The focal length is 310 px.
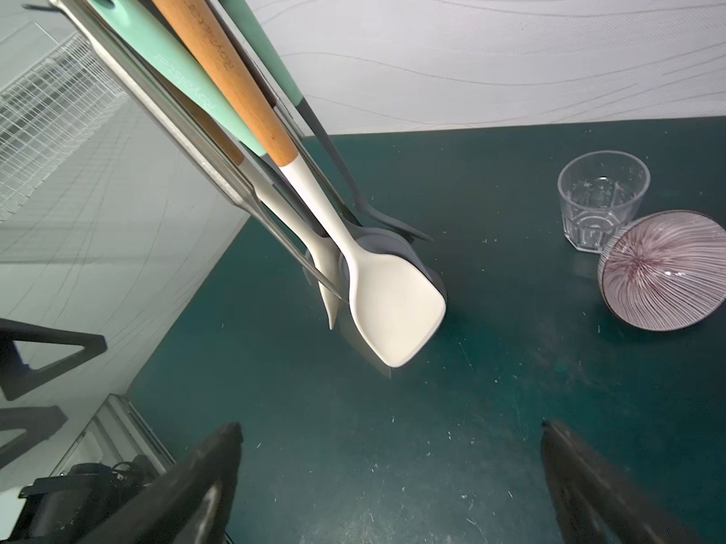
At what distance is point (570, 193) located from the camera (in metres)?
0.354

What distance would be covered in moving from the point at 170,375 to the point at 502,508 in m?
0.617

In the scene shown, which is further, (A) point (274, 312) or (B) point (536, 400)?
(A) point (274, 312)

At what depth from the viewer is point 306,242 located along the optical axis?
1.027 ft

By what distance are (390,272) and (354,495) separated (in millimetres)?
251

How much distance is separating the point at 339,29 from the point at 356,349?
22.24 inches

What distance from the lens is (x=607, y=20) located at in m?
0.376

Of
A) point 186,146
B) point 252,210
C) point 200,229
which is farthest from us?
point 200,229

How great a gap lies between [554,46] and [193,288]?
0.849m

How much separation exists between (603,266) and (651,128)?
29.6 centimetres

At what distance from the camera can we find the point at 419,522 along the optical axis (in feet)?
1.045

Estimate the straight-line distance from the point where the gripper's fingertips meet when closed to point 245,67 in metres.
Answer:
0.201

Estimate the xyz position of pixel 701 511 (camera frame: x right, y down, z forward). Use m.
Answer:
(0.272, 0.180, 0.228)

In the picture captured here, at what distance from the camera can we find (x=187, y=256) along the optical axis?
29.50 inches

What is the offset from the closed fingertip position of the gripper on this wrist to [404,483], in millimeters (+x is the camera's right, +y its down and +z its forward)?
(40, 171, 247)

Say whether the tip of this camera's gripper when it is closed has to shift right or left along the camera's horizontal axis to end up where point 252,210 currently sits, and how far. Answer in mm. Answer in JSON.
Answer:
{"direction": "left", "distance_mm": 95}

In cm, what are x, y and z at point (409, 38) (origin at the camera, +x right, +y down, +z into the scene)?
(8.5, -38.9, 53.3)

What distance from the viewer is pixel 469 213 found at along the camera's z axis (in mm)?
493

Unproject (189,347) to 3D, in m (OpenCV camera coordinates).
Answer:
(-0.347, 0.142, 0.654)

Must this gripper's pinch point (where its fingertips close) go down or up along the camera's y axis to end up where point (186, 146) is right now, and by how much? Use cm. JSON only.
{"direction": "up", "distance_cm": 12.6}

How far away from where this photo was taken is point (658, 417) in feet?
0.872

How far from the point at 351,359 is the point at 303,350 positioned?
9.5cm

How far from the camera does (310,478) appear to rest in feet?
1.312

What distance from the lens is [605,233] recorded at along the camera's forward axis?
0.338 metres

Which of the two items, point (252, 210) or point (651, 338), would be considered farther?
point (651, 338)

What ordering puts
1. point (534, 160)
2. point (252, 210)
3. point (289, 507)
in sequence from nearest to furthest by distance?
1. point (252, 210)
2. point (289, 507)
3. point (534, 160)

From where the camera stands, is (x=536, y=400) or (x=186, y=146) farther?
(x=536, y=400)
